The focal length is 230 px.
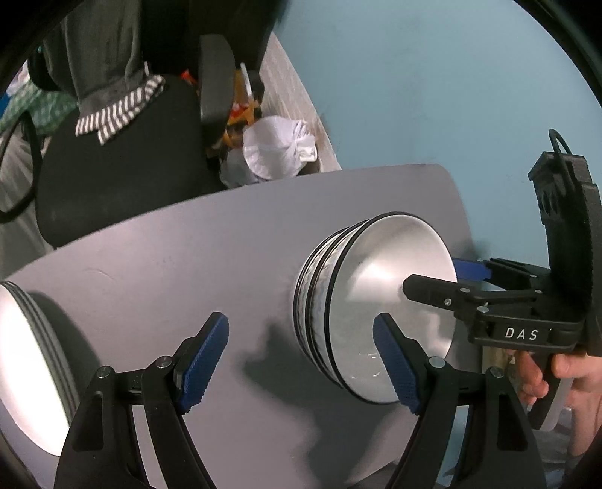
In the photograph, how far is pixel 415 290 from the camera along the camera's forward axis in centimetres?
13.5

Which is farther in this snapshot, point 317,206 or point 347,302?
point 317,206

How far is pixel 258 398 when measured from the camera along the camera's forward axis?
0.162 m

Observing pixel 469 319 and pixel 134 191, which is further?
pixel 134 191

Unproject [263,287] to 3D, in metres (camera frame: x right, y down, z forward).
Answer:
(-0.028, 0.027, 0.176)

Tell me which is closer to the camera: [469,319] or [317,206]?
[469,319]

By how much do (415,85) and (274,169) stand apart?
15.76 inches

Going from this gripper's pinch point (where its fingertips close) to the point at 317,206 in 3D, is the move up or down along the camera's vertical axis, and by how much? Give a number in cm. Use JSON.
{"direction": "up", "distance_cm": 7.5}

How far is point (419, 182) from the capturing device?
244mm

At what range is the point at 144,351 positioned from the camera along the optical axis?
138 mm

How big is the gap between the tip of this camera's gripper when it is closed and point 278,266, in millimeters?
58

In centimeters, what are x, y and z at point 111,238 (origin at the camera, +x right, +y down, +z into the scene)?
(-15.2, -1.2, 13.9)

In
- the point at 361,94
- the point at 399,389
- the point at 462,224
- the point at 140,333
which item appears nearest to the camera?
the point at 399,389

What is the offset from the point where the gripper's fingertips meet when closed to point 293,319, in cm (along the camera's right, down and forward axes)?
(-0.5, 1.9, 4.9)

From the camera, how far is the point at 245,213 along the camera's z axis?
17.8 centimetres

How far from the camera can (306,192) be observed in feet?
0.643

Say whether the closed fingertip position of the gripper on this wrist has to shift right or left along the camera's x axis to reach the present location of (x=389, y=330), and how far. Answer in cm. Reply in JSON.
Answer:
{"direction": "right", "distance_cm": 3.9}

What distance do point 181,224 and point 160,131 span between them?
0.344 meters

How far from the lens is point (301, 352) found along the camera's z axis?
0.179 m

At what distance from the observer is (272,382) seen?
16.8cm

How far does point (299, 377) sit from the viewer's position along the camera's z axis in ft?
0.574

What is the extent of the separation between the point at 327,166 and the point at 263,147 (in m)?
0.175

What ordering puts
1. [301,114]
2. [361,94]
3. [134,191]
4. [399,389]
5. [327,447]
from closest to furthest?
[399,389] → [327,447] → [134,191] → [361,94] → [301,114]

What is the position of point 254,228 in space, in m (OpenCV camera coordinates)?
(-0.036, -0.019, 0.179)

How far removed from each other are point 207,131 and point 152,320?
24.0 cm

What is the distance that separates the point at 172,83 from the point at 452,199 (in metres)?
0.597

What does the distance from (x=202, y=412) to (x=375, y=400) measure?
14.1cm
